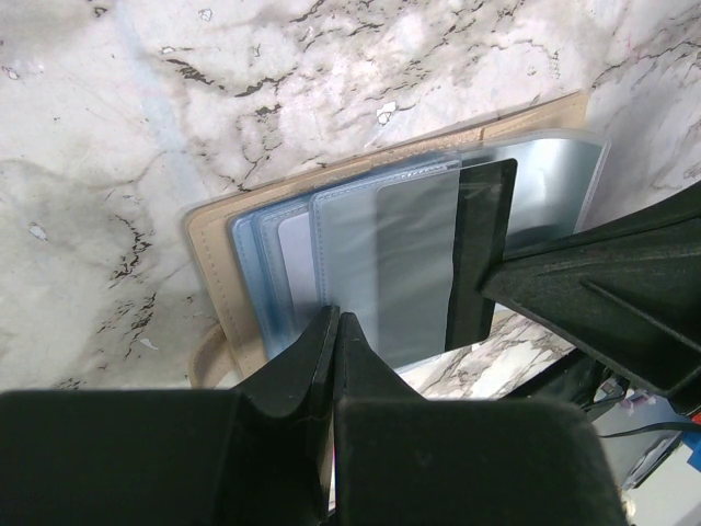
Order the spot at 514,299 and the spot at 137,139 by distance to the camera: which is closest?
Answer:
the spot at 137,139
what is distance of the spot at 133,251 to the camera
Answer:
about 4.6 inches
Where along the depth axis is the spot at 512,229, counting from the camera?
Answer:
about 7.2 inches
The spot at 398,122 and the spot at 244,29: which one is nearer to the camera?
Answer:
the spot at 244,29
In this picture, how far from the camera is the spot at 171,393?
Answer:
about 1.3 inches
